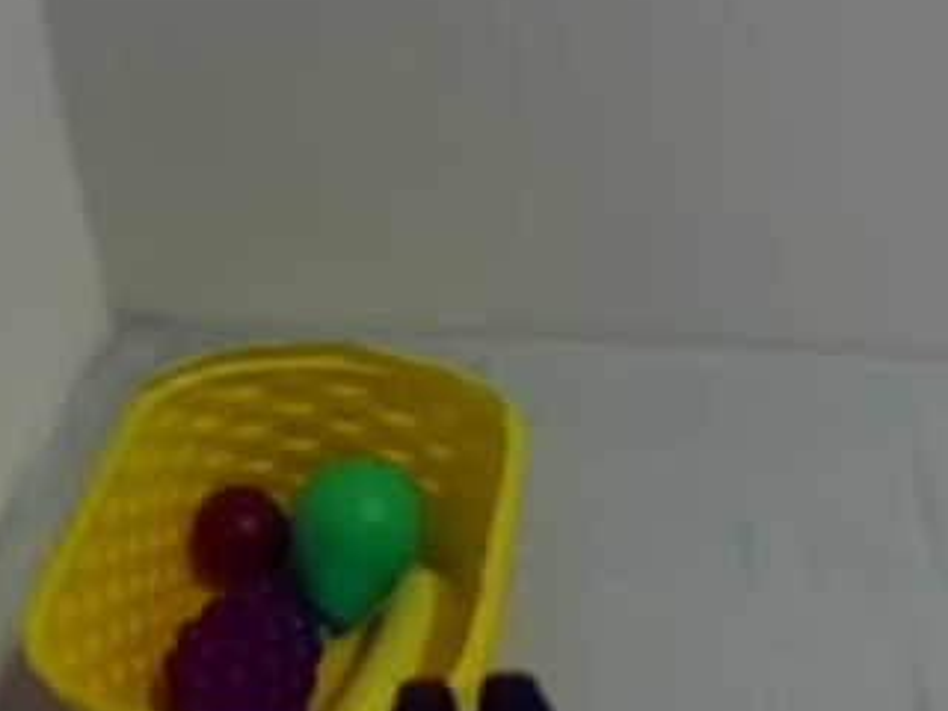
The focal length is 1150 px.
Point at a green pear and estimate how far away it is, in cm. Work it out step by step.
Pixel: (356, 531)
Endpoints: (298, 572), (422, 497)
Size in the image = √((422 - 298)² + (572 - 497)²) = 145 px
Actual size ≈ 6.8 cm
Depth = focal length × actual size / size in the image = 1150 × 6.8 / 145 = 53.9 cm
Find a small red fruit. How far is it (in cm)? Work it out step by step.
Pixel: (235, 531)
Endpoints: (191, 558), (281, 513)
Size in the image = √((281 - 191)² + (558 - 513)²) = 101 px
Actual size ≈ 5.0 cm
Depth = focal length × actual size / size in the image = 1150 × 5.0 / 101 = 56.9 cm
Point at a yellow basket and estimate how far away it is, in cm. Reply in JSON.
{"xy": [102, 626], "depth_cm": 48.1}
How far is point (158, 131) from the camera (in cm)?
69.8
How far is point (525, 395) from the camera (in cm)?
69.3
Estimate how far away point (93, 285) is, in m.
0.730
